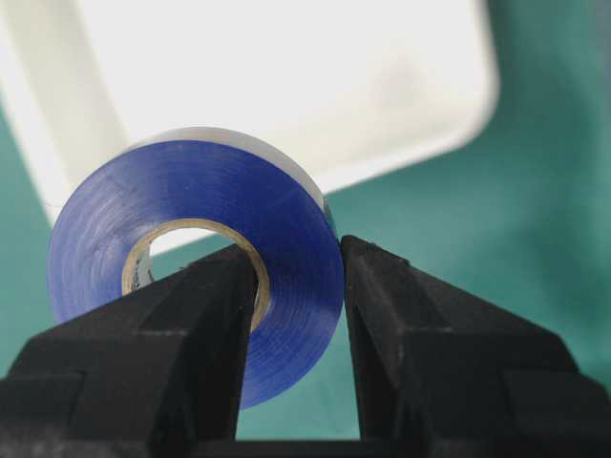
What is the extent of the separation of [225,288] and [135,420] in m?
0.05

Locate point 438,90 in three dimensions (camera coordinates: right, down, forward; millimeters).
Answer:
(77, -83, 347)

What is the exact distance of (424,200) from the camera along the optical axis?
1.207 feet

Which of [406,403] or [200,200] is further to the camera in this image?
[200,200]

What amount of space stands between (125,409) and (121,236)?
0.07m

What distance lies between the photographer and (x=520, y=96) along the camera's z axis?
0.36 m

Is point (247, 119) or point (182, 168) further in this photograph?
point (247, 119)

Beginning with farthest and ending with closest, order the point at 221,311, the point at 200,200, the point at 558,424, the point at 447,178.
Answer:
the point at 447,178
the point at 200,200
the point at 221,311
the point at 558,424

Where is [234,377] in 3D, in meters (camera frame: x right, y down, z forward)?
(-0.014, 0.030, 0.132)

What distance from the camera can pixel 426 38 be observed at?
0.34 metres

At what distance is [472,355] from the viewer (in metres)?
0.08

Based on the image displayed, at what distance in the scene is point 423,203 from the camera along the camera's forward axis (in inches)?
14.49

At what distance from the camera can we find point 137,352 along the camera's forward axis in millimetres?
85

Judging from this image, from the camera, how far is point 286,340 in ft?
0.51

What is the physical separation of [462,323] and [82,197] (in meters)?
0.09

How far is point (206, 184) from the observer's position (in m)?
0.14

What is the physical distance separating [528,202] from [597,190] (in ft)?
0.15

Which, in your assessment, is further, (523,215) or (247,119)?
(523,215)

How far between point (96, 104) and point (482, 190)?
0.23 m

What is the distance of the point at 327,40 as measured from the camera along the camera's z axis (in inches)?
13.21

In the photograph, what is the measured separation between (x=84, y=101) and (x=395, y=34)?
17.0 centimetres

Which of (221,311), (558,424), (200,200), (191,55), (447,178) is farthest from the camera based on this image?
(447,178)

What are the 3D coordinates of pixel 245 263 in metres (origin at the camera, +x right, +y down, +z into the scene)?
(-0.013, 0.006, 0.145)
